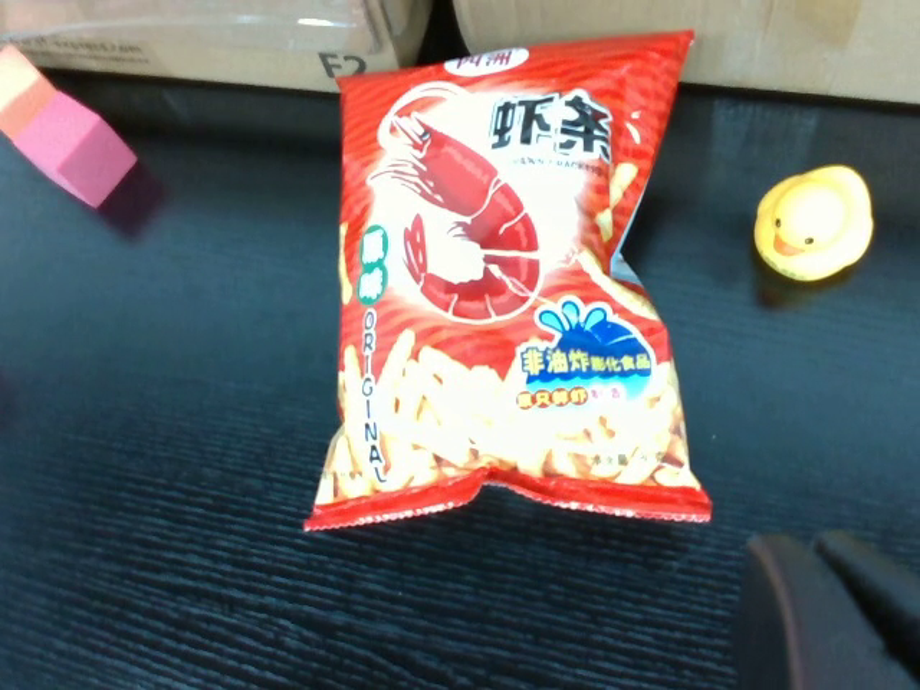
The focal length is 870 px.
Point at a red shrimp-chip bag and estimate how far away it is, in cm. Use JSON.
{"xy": [499, 362], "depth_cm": 33.2}
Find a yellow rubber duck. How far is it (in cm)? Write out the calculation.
Location: (812, 229)
Edges: (798, 176), (830, 275)
Span in pixels = √((830 - 798)² + (275 - 176)²) = 104 px
Real span ≈ 4.5 cm
Distance from the camera = focal length · real span / span in pixels = 870 · 4.5 / 104 = 37.6 cm
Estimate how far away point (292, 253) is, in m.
0.438
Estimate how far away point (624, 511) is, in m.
0.323
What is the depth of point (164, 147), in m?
0.479
